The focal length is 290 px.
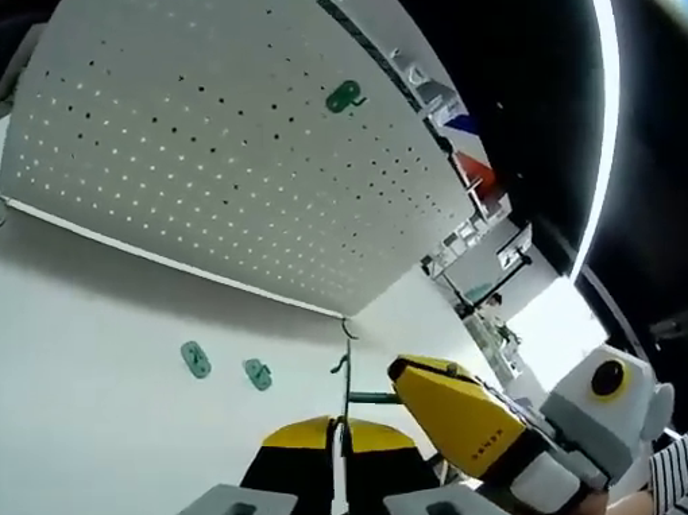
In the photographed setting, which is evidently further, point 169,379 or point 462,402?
point 169,379

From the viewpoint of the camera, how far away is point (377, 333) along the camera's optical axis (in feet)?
2.33

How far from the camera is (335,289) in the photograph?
0.55m

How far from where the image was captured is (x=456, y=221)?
54.2 centimetres

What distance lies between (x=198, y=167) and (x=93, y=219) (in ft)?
0.52

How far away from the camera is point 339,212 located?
0.41 metres

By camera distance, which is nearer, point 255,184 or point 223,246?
point 255,184

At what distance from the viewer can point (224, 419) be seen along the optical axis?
0.848 ft

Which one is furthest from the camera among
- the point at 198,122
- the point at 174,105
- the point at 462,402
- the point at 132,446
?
the point at 198,122

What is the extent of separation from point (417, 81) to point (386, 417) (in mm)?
2782

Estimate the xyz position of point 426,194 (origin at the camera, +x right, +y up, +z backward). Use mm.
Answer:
(138, 106, -455)

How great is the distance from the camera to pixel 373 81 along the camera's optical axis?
0.29 meters

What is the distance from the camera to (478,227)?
4.57 metres

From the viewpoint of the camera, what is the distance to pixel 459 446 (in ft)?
0.24

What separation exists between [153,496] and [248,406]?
170 mm

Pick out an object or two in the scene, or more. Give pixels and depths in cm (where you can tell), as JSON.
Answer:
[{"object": "hook assembly", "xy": [348, 375]}, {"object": "white pegboard", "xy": [211, 151], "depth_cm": 27.8}, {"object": "bench", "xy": [64, 355]}]

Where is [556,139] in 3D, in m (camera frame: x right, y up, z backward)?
(2.382, 1.391, -2.353)

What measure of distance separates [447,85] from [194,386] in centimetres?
376.7
